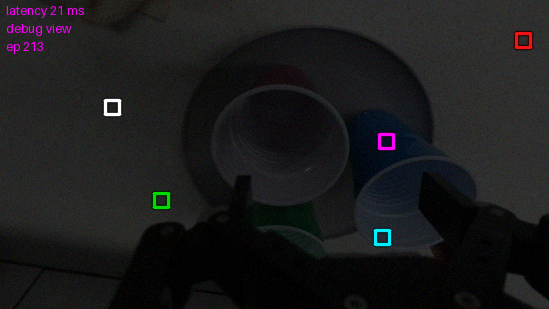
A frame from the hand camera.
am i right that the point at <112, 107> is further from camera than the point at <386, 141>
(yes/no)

Yes

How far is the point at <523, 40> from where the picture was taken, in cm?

28.6

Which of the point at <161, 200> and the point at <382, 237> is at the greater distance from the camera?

point at <161, 200>

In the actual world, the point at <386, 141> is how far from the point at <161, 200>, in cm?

28.6

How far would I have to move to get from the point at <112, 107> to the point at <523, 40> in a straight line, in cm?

40.4

